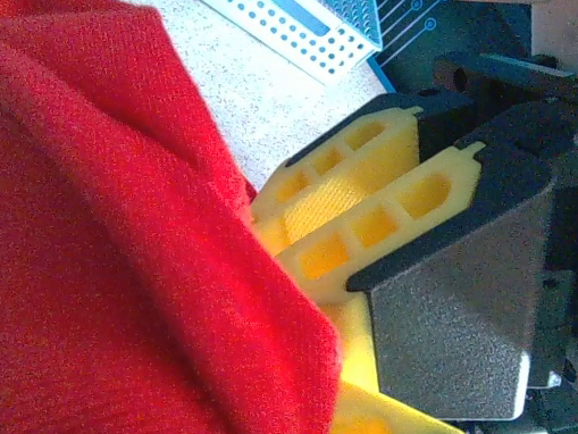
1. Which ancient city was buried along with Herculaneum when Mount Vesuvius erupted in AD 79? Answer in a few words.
Pompeii
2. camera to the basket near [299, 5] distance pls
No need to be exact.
18 inches
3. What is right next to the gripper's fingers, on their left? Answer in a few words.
a red cloth
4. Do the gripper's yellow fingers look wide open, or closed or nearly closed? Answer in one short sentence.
The fingers look closed or nearly closed.
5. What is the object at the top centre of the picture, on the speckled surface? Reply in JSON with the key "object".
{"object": "white basket with holes"}
